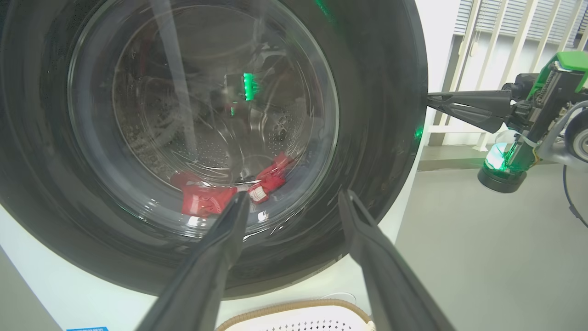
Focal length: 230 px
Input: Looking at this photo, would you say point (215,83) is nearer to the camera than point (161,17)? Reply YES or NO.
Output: NO.
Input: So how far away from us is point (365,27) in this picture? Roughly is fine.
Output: Approximately 9 inches.
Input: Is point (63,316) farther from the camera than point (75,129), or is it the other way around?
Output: Point (63,316).
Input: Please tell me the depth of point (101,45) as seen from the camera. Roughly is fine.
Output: Approximately 9 inches.
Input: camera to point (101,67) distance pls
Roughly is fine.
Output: Approximately 9 inches.
